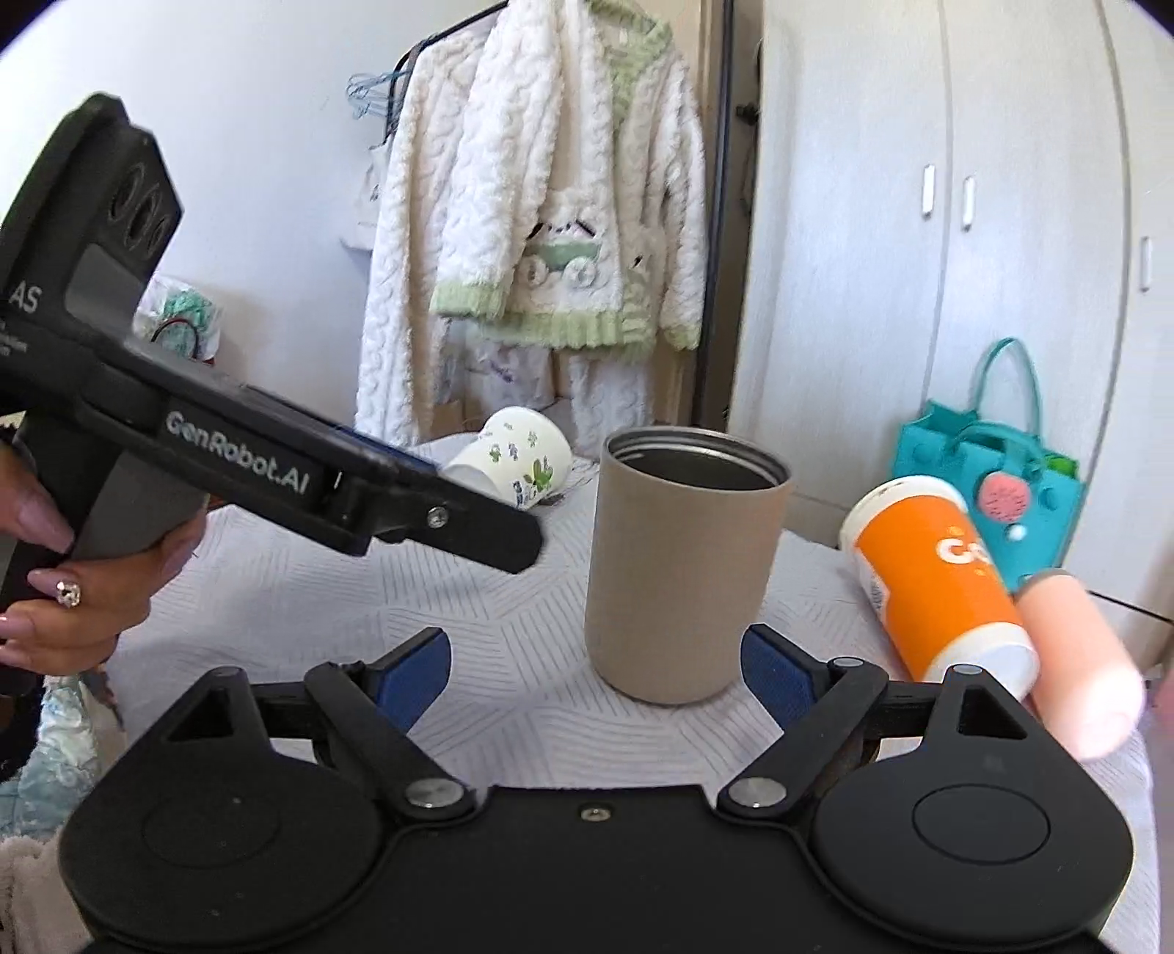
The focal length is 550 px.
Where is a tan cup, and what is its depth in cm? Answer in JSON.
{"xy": [690, 505], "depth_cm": 18.1}
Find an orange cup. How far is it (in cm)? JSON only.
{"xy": [931, 581], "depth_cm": 23.0}
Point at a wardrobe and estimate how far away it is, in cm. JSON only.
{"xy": [963, 166], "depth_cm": 60.9}
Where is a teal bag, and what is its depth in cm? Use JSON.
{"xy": [1021, 488], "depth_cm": 56.4}
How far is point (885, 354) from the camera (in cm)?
80.5
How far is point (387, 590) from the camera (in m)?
0.28
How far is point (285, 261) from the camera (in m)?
1.11
